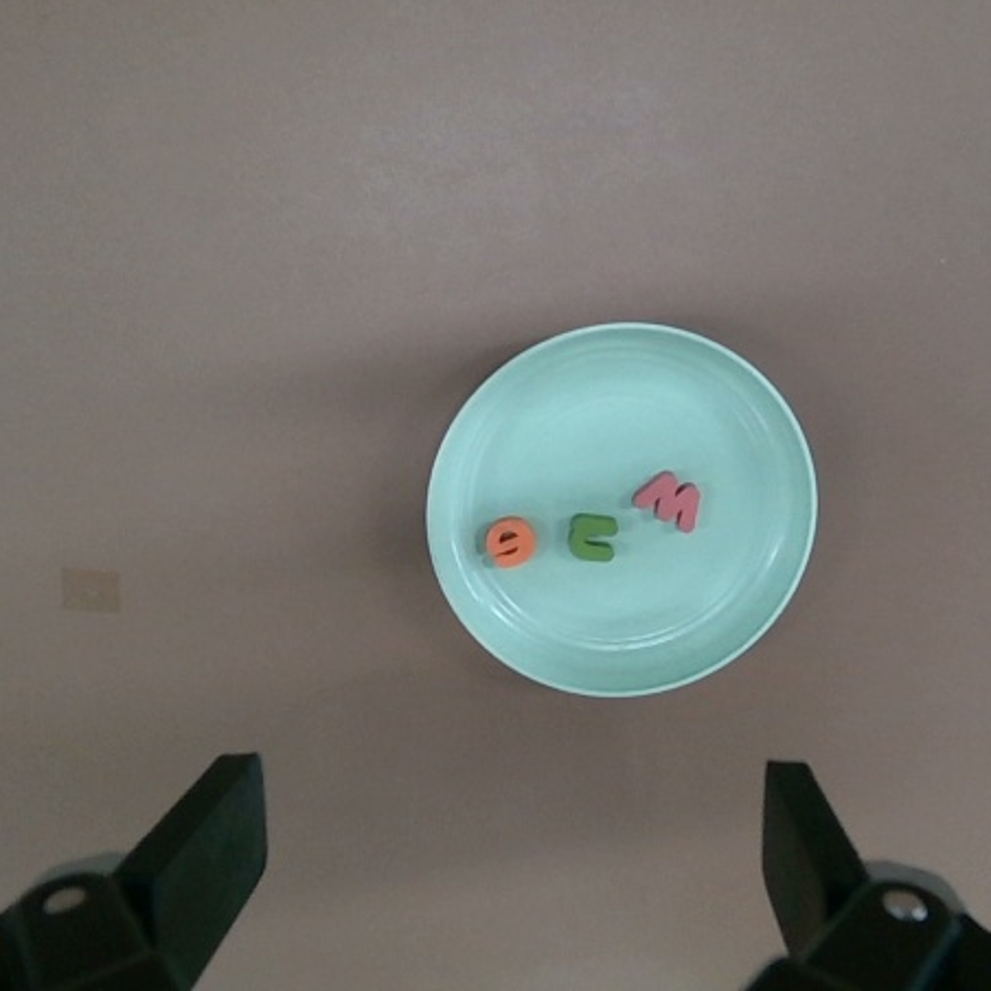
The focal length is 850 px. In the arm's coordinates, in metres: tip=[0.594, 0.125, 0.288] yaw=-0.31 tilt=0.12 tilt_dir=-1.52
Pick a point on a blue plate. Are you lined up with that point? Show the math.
Blue plate: pixel (604, 408)
Going straight down, the gripper lands at: (527, 459)
Offset right in the image ≈ 0.040 m
Offset up in the image ≈ 0.025 m
Image right, in the arm's axes = (cos(yaw), sin(yaw)) = (cos(-0.31), sin(-0.31)) = (0.952, -0.305)
Image up, in the arm's axes = (-sin(yaw), cos(yaw)) = (0.305, 0.952)
Move = offset right · image right + offset up · image up = 0.040 · (0.952, -0.305) + 0.025 · (0.305, 0.952) = (0.046, 0.012) m
New position = tip + move = (0.594, 0.125) + (0.046, 0.012) = (0.640, 0.137) m
Length of the move = √(0.046² + 0.012²) = 0.048 m
Lined up (within 0.02 m)? 0.048 ≥ 0.02, so no
